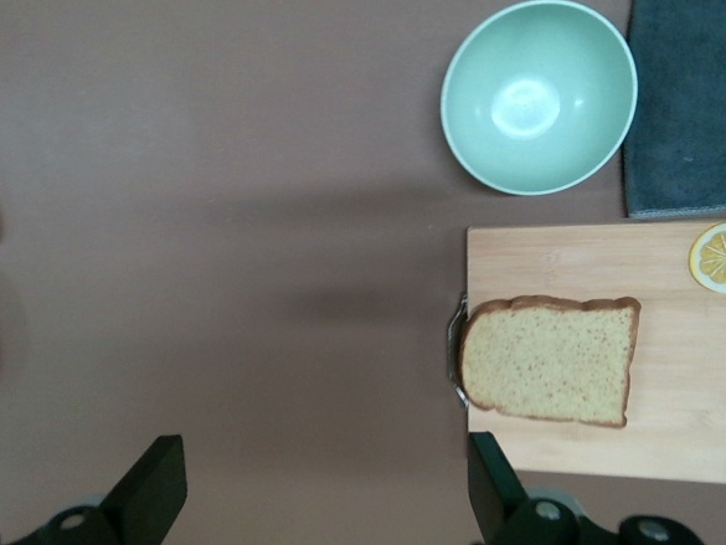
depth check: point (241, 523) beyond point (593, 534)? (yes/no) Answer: Yes.
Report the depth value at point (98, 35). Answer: Approximately 17.2in.
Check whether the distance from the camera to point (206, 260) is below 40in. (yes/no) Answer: Yes.
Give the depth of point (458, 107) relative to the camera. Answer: 14.6in, roughly.
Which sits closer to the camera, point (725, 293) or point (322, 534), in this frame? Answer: Point (725, 293), by the look of it.
